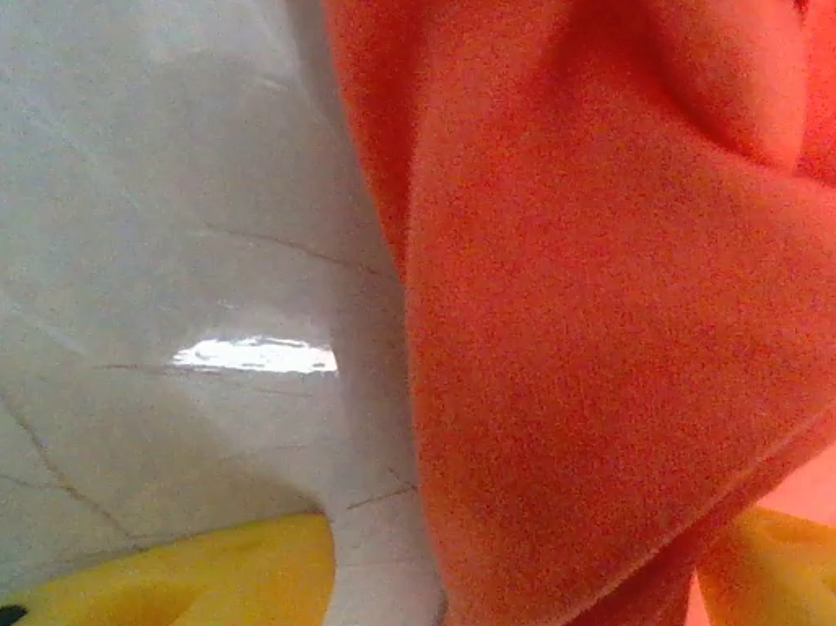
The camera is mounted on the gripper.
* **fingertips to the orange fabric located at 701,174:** 0.057 m
